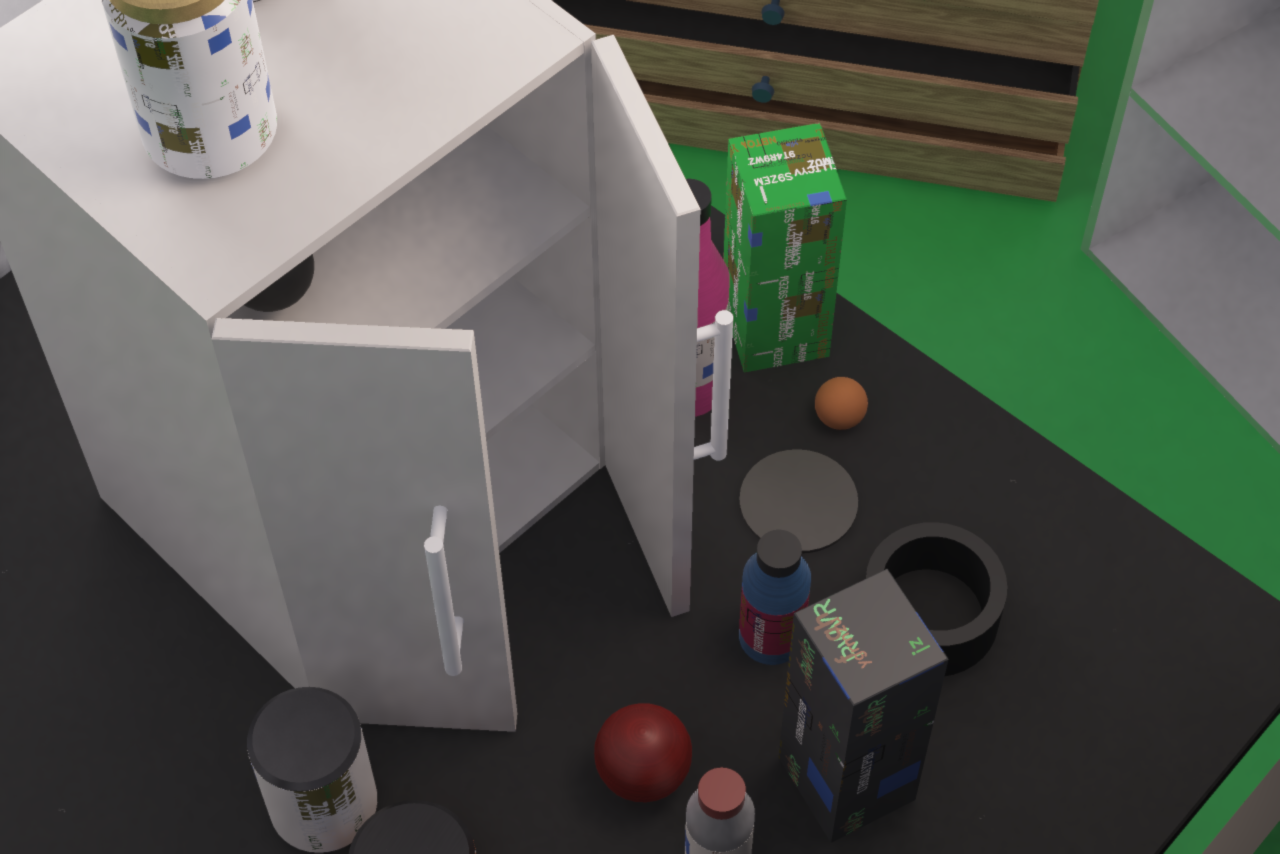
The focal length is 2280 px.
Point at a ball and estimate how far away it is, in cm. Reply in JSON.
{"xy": [841, 403], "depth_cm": 170.2}
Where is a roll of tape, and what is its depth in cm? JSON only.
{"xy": [959, 563], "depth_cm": 164.5}
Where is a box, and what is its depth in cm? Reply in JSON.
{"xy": [859, 703], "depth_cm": 137.5}
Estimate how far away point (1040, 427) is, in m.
2.64
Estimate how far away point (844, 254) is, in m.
2.77
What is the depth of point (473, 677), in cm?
152.7
